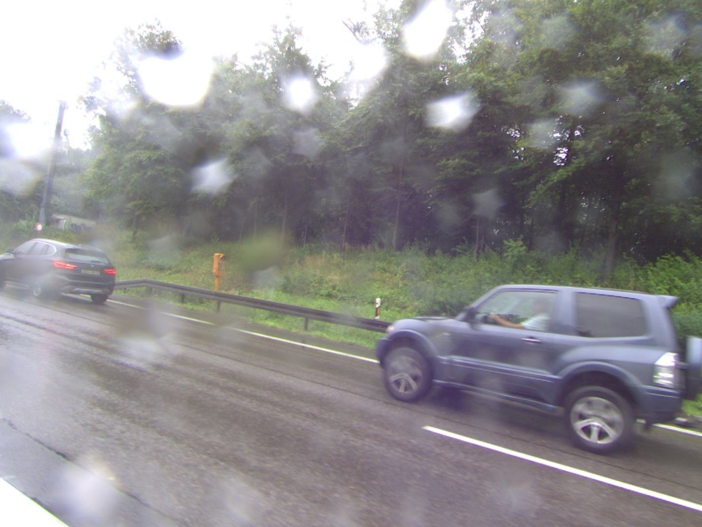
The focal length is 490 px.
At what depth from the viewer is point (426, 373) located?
6527mm

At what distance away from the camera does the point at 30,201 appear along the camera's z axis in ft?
206

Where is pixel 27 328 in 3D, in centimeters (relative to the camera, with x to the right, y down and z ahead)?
(-575, 113, 917)

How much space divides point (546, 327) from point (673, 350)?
1601mm

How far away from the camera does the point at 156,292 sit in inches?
777

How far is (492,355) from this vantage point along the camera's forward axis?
6.12m

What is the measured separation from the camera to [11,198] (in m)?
62.1

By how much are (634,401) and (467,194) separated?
15.0 m

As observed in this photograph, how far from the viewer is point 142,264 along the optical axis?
2513cm

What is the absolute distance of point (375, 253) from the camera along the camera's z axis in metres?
23.5

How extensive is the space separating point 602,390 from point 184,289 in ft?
50.7

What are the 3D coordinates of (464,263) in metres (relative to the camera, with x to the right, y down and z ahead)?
(4.46, 0.01, 18.77)

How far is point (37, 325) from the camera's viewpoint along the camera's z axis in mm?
9283

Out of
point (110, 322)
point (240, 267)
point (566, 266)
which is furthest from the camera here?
point (240, 267)

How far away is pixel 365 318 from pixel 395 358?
359 centimetres

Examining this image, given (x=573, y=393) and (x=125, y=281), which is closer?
(x=573, y=393)

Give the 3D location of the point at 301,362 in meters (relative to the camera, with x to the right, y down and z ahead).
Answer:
(-0.91, 1.78, 9.09)

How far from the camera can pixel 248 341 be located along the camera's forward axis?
10.8m

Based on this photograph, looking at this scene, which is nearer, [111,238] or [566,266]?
[566,266]

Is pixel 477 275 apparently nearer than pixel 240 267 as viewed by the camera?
Yes

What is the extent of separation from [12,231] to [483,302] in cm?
5145

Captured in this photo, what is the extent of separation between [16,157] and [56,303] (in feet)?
212

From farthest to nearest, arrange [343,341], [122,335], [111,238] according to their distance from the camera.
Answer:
[111,238], [343,341], [122,335]
